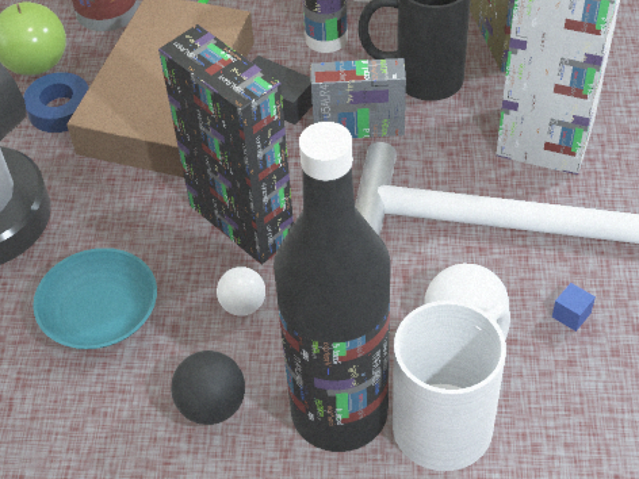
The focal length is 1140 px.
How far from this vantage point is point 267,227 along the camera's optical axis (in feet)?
3.109

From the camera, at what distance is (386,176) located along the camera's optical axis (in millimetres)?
1003

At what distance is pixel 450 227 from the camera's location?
3.257 ft

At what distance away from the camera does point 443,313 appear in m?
0.814

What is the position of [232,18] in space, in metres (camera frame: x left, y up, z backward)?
(0.085, 0.215, -1.114)

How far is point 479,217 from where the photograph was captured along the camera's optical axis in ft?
3.202

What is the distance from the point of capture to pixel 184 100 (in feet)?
2.935

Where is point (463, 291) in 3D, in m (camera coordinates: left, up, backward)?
(-0.110, -0.040, -0.870)

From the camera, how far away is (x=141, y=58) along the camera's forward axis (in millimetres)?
1083

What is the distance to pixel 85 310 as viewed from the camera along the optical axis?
3.111 ft

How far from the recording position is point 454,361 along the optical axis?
863 mm

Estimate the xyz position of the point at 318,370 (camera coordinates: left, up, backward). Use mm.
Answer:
(0, -89, -773)
